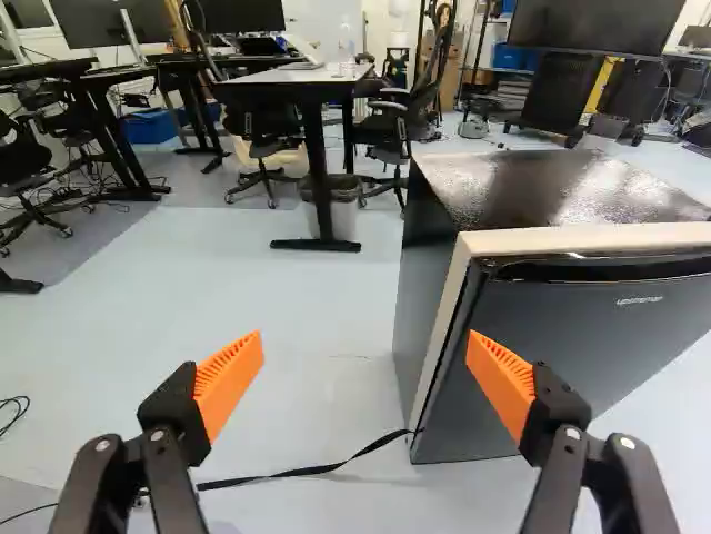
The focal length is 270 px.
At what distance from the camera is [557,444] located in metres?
0.099

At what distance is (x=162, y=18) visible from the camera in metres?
1.459

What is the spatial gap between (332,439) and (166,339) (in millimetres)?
803

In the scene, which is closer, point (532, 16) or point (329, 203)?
point (329, 203)

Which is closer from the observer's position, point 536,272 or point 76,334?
point 536,272

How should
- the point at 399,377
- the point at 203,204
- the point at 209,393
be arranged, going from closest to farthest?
the point at 209,393 → the point at 399,377 → the point at 203,204

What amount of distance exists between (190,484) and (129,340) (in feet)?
4.449

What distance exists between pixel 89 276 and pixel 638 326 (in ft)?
6.938

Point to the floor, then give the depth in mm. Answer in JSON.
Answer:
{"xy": [322, 333], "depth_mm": 1135}

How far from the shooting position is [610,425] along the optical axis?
85.8cm

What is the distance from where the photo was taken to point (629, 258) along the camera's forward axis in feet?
1.059

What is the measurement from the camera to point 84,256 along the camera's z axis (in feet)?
4.893

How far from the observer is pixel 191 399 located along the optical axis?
0.117 m

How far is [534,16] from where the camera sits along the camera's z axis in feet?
8.029

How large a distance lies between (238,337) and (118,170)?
1730 mm

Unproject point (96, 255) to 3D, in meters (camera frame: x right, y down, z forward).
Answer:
(-1.566, -0.135, 1.501)

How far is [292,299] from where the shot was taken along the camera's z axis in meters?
1.274

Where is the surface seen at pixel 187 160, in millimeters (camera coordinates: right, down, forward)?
(-1839, -1208, 2691)
